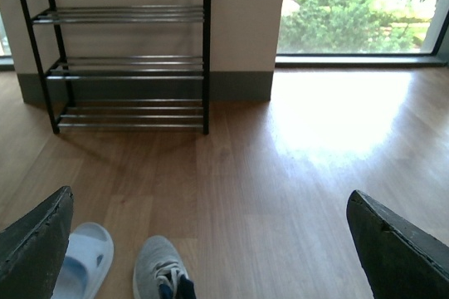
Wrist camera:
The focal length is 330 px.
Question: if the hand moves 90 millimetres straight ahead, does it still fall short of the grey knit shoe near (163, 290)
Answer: yes

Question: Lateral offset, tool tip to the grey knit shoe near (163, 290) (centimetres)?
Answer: 3.7 left

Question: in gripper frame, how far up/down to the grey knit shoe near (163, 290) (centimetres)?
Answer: 38.0 down

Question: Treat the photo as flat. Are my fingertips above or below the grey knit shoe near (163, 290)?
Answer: above

